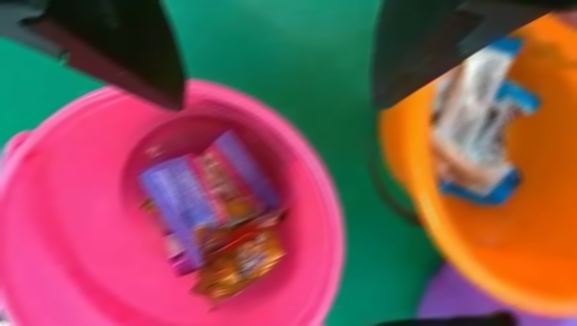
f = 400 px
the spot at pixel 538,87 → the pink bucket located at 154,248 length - 27.6cm
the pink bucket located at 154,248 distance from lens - 27.3cm
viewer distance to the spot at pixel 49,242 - 19.9cm
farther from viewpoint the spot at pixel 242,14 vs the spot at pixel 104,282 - the spot at pixel 242,14
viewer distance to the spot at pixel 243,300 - 23.3cm
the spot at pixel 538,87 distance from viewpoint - 25.5cm
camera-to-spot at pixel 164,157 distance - 27.5cm
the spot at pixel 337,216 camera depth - 17.7cm
